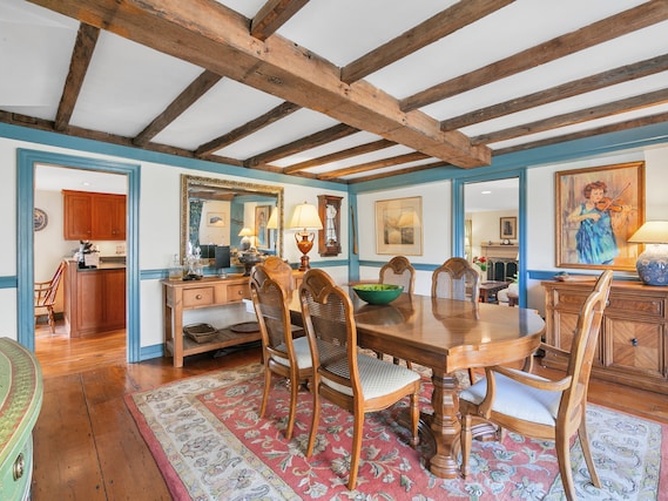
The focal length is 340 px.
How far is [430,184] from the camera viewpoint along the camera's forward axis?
4.63 meters

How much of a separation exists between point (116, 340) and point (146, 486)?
127 inches

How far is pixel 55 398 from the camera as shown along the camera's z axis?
9.17 ft

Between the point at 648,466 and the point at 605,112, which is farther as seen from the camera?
the point at 605,112

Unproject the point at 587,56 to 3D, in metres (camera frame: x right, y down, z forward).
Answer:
(1.47, -1.12, 1.89)

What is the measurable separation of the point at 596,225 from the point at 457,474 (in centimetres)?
283

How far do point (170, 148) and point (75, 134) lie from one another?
0.81 m

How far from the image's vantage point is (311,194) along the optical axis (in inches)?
204

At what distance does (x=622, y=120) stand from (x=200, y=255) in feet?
14.5

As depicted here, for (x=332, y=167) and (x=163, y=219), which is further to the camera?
(x=332, y=167)

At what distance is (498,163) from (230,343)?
3.62 m

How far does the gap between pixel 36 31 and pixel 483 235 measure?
31.0 ft

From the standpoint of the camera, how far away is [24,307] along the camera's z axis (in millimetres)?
3100

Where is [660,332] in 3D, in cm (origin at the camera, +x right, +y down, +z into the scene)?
(262, 66, 259)

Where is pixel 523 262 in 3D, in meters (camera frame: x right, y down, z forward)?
(2.13, 0.13, 3.71)

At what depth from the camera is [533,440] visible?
2.00 metres

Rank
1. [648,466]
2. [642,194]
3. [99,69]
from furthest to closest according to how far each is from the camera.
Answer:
1. [642,194]
2. [99,69]
3. [648,466]

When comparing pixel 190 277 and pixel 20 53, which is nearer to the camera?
pixel 20 53

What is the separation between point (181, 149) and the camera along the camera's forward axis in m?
3.89

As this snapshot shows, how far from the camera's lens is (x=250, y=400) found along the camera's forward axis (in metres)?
2.65

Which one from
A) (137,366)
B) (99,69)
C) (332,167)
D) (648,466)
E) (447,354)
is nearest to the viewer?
(447,354)

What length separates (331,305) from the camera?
5.66ft

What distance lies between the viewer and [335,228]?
5.47 metres
